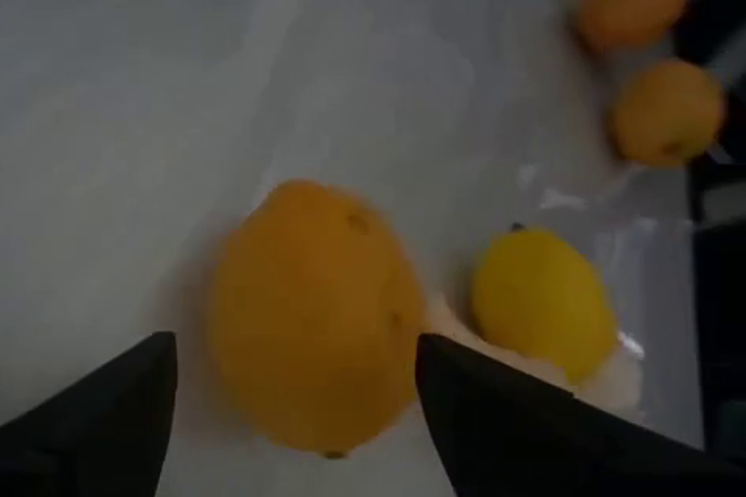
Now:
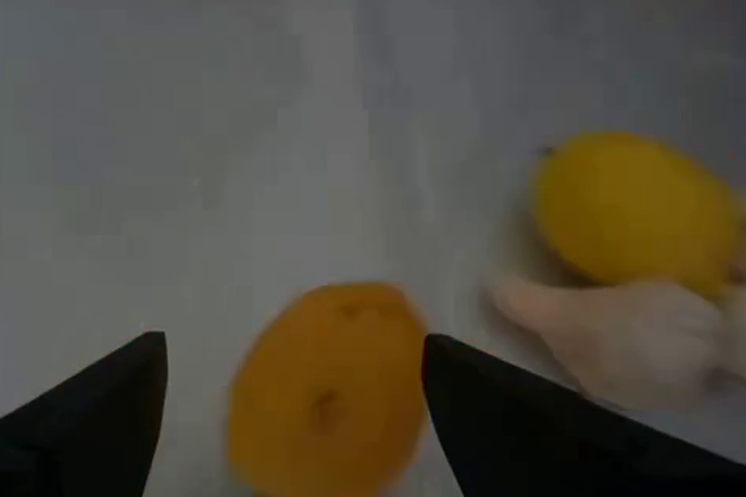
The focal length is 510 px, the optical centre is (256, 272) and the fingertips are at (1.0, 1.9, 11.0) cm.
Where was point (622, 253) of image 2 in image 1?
[532, 333]
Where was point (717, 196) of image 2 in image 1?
[609, 324]
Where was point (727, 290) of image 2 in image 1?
[585, 384]
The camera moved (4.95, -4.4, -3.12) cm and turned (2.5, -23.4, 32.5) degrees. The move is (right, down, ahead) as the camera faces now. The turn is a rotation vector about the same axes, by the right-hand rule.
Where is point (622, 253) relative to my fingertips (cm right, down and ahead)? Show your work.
Same point in image 1: (532, 333)
Lens distortion: small
Corrected for the turn = (532, 333) rotated by (-2.5, 23.4, -32.5) degrees = (882, 86)
Disparity in x = 882 − 622 = 260 px
Pixels from centre = 882 − 256 = 626 px
Depth = (focal length × move right − pixels from centre × move ahead) / disparity = (510 × 4.95 − 626 × (-3.12)) / 260 = (2524.5 − (-1953.12)) / 260 = 4477.62 / 260 = 17.2 cm
Right of the camera ≈ 12.6 cm
Down from the camera ≈ -0.6 cm
From the fingertips = (right, down, depth) − fingertips = (12.6, -0.6, 17.2) − (1.0, 1.9, 11.0) = (11.6, -2.5, 6.2) cm
Is that point where the fingertips would close? no
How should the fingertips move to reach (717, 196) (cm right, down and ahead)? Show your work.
Same point in image 1: (609, 324)
Lens distortion: small
Corrected for the turn = (609, 324) rotated by (-2.5, 23.4, -32.5) degrees = (1015, -4)
Disparity in x = 1015 − 717 = 298 px
Pixels from centre = 1015 − 256 = 759 px
Depth = (focal length × move right − pixels from centre × move ahead) / disparity = (510 × 4.95 − 759 × (-3.12)) / 298 = (2524.5 − (-2368.08)) / 298 = 4892.58 / 298 = 16.4 cm
Right of the camera ≈ 15.1 cm
Down from the camera ≈ -2.5 cm
From the fingertips = (right, down, depth) − fingertips = (15.1, -2.5, 16.4) − (1.0, 1.9, 11.0) = (14.1, -4.4, 5.4) cm
Is that point where the fingertips would close? no
